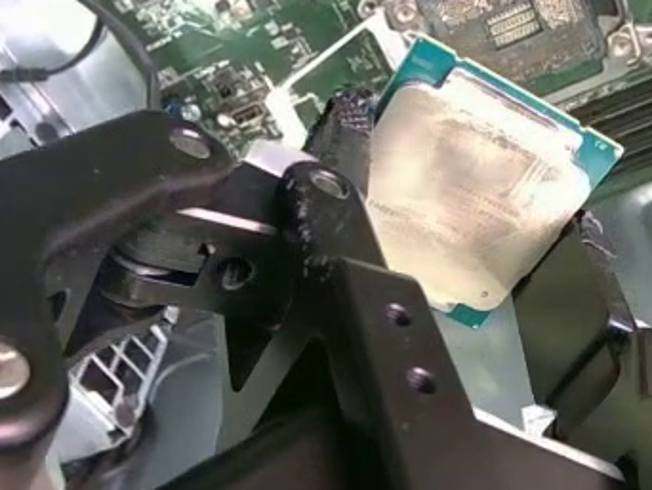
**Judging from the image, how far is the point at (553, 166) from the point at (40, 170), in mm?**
89mm.

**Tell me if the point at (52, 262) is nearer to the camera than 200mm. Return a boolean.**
True

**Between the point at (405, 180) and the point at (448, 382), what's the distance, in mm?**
67mm.

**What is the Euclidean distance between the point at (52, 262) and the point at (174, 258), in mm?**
27mm.

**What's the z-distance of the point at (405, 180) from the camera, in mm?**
142mm.

